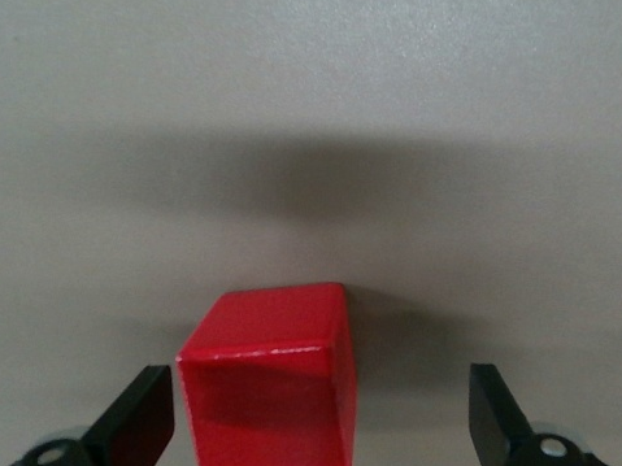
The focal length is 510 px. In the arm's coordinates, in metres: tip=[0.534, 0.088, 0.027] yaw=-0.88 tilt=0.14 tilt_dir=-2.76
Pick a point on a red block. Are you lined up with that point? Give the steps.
Red block: at (273, 395)
Where the gripper would land: (321, 376)
Offset right in the image ~ -0.012 m
Offset up in the image ~ 0.004 m
Image right, in the arm's axes = (cos(yaw), sin(yaw)) = (cos(-0.88), sin(-0.88)) = (0.637, -0.771)
Image up, in the arm's axes = (-sin(yaw), cos(yaw)) = (0.771, 0.637)
Move = offset right * image right + offset up * image up = -0.012 * (0.637, -0.771) + 0.004 * (0.771, 0.637) = (-0.005, 0.012) m
Target = tip + move = (0.534, 0.088) + (-0.005, 0.012) = (0.529, 0.100) m
Length of the move = sqrt((-0.005)**2 + 0.012**2) = 0.013 m
Lined up (within 0.02 m)? 0.013 < 0.02, so yes
